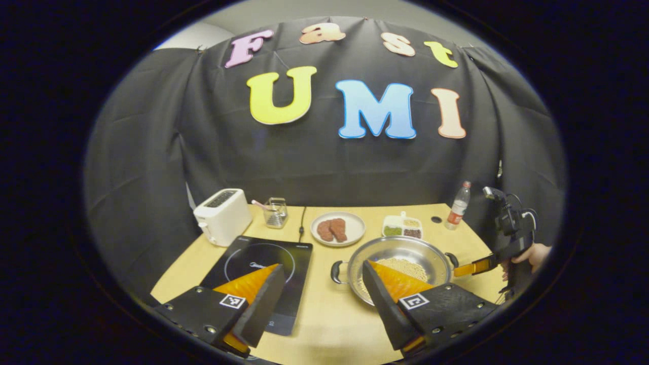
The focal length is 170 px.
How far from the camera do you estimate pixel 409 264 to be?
0.375 metres

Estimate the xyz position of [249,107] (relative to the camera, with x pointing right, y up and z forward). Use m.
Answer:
(-0.365, 0.431, 0.642)

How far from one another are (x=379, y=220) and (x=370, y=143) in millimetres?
391

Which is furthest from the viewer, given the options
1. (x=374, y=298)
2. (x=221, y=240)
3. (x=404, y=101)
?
(x=404, y=101)

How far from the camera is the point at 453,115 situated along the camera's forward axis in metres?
0.567

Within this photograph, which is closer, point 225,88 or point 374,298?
point 374,298

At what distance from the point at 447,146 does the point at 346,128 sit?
0.554 metres

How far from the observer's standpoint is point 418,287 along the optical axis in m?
0.080

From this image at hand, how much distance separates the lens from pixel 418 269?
346mm

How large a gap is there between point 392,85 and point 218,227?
96.9 cm

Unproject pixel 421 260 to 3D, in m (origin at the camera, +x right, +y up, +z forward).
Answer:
(0.286, -0.251, 0.368)

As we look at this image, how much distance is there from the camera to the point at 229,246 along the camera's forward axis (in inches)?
17.33

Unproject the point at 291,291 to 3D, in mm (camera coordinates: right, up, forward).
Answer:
(-77, -277, 296)

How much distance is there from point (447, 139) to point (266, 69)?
99.5 centimetres

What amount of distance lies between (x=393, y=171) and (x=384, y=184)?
0.089m

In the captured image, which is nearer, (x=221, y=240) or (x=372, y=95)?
(x=221, y=240)

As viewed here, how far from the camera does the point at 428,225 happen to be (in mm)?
578

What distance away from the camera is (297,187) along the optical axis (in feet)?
2.650

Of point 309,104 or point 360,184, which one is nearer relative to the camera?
point 309,104

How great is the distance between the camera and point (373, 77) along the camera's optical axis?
0.554m

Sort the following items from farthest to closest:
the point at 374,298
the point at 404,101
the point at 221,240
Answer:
the point at 404,101 → the point at 221,240 → the point at 374,298

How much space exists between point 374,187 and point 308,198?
0.341 metres

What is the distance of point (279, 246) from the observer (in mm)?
457
